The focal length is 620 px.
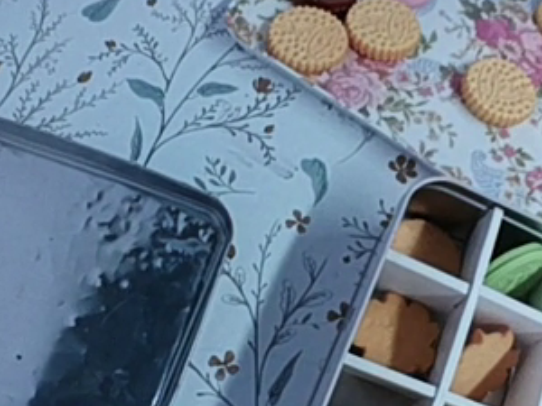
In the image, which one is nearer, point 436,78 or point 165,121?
point 165,121

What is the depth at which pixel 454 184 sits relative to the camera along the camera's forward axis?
0.888ft

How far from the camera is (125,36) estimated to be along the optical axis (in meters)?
0.36

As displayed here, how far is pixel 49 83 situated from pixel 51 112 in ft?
0.07

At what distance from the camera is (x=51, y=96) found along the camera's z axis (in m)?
0.34

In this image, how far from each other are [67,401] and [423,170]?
0.731ft

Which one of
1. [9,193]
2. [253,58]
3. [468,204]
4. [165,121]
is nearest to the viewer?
[468,204]

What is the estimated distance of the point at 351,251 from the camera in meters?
0.31

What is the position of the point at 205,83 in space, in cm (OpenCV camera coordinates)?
(-3.8, -6.9, 35.1)

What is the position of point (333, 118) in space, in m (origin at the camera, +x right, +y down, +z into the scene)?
(0.035, -0.048, 0.347)

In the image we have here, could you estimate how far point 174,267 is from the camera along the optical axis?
0.30 m

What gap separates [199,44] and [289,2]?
0.215ft

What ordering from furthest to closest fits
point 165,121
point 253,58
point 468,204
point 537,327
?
1. point 253,58
2. point 165,121
3. point 468,204
4. point 537,327

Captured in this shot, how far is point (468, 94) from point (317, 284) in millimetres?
146

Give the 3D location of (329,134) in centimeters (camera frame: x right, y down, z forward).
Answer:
(3.2, -3.8, 34.2)

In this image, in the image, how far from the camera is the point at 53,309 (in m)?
0.29

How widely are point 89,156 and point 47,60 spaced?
3.12 inches

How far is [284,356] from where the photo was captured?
0.939 feet

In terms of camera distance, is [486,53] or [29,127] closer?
[29,127]

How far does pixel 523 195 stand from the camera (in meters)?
0.33

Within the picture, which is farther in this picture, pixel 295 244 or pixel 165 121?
pixel 165 121

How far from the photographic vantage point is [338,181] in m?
0.33

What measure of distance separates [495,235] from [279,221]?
4.34 inches
